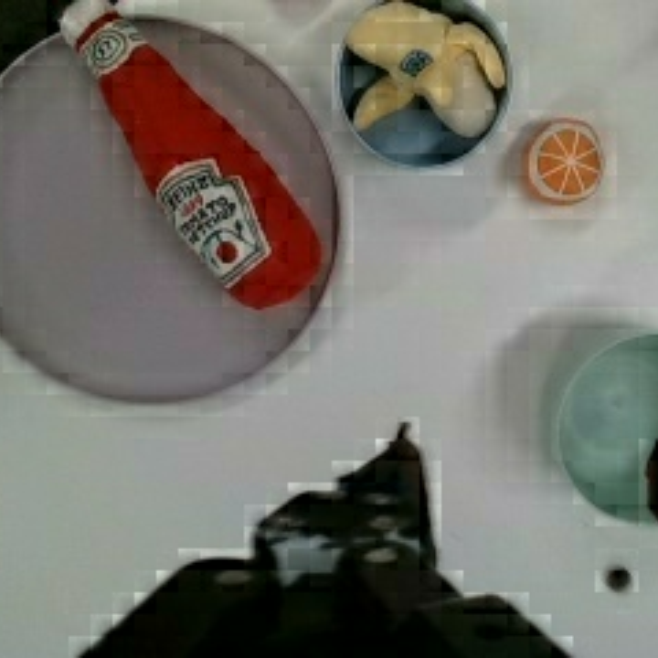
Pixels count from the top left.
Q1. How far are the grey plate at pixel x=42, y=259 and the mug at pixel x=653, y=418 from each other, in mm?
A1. 424 mm

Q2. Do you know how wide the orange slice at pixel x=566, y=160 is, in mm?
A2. 51 mm

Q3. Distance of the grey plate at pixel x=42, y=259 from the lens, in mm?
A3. 570 mm

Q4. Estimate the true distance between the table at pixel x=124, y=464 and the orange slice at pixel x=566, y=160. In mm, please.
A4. 362 mm

